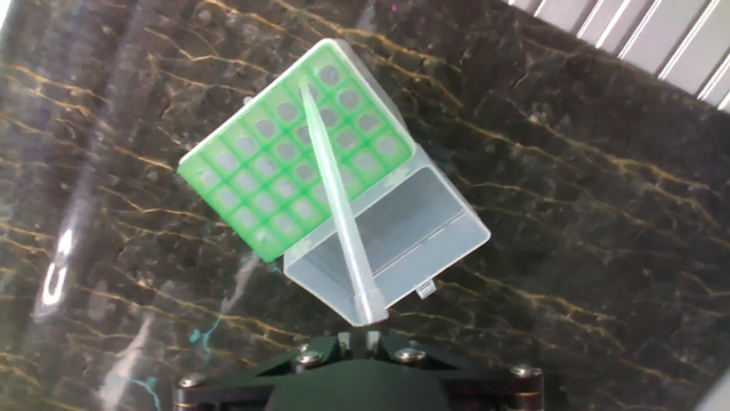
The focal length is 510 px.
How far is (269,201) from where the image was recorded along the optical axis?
32.1 centimetres

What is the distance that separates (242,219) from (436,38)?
21.5 cm

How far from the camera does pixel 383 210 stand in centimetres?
46.2

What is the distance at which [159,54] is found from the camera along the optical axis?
1.386 feet

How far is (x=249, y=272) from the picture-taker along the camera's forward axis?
0.488 metres

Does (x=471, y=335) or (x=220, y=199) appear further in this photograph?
(x=471, y=335)

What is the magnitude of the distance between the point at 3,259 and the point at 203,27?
0.296 meters

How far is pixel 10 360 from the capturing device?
1.723ft

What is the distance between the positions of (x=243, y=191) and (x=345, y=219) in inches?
3.19

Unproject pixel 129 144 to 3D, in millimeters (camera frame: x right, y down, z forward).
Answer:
(-207, -49, 448)

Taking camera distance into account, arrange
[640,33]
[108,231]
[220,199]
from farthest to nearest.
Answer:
[108,231] → [640,33] → [220,199]

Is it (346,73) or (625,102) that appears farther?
(625,102)

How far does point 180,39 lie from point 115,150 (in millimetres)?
114

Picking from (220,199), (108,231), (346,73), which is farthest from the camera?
(108,231)

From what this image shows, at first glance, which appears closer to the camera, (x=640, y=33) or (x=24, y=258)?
(x=640, y=33)

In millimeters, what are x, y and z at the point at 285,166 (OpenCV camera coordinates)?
(-50, -21, 313)

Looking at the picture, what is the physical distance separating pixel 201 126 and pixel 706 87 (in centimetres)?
42.3

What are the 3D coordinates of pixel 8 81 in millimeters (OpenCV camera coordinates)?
(-301, -100, 432)

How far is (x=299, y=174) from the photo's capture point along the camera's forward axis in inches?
12.39

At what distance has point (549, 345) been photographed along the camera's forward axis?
0.507 m

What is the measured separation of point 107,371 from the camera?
1.733 feet

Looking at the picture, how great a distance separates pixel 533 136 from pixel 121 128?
352mm

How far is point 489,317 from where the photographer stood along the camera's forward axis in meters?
0.499
